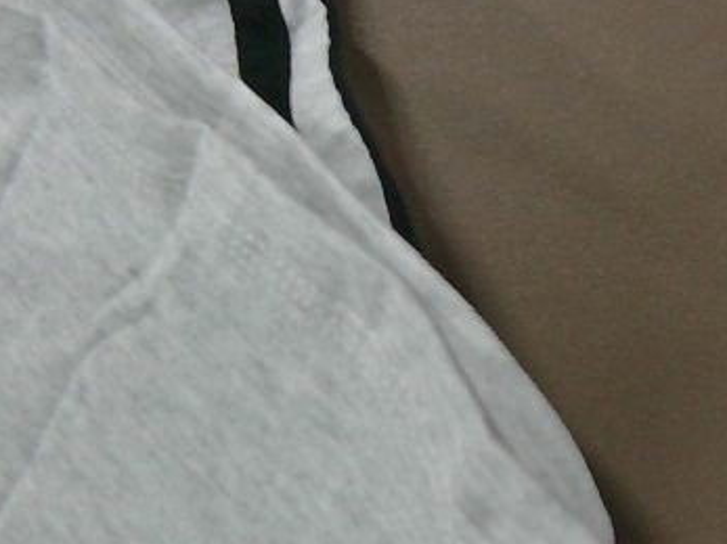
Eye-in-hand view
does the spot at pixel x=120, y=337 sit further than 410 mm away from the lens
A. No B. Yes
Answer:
A. No
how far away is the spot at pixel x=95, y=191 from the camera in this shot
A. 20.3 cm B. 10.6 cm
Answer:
A. 20.3 cm
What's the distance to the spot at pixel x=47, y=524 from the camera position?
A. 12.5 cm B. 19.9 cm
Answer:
B. 19.9 cm
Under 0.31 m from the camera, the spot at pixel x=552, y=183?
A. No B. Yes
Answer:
B. Yes
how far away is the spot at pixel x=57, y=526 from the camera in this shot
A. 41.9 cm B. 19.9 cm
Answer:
B. 19.9 cm
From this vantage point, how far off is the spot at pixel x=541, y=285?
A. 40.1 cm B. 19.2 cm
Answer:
B. 19.2 cm
